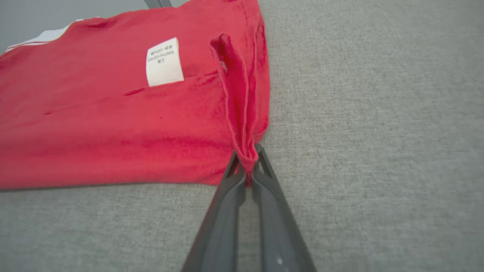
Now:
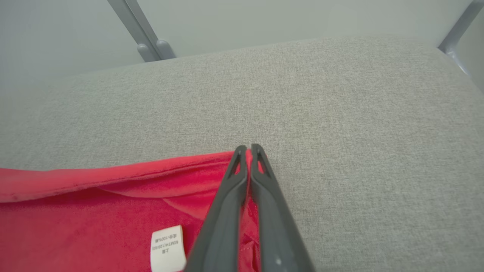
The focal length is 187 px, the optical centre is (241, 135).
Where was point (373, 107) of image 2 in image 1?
[424, 15]
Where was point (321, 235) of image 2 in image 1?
[382, 123]
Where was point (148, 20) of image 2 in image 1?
out of view
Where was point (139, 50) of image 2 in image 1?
hidden
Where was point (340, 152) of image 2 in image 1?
[392, 50]
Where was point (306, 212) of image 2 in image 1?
[359, 101]
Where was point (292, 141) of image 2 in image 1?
[333, 42]
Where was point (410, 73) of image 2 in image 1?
out of view
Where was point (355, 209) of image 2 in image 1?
[421, 98]
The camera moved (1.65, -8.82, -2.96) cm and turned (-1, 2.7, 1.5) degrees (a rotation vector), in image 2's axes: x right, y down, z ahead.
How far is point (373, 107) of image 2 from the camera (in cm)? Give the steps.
In image 1: (424, 15)
Lens distortion: too large to triangulate
Depth ~ 19.8 cm
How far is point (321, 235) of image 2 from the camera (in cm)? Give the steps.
In image 1: (382, 123)
Lens distortion: small
Without the rotation = (382, 123) rotated by (1, -2.7, -1.5) degrees = (368, 117)
Disparity in y = 117 - 235 = -118 px
Pixels from centre = 117 - 135 = -18 px
Depth = (focal length * move down - pixels from centre * move ahead) / disparity = (187 * (-8.82) - (-18) * (-2.96)) / (-118) = (-1649.34 - 53.28) / (-118) = -1702.62 / (-118) = 14.4 cm
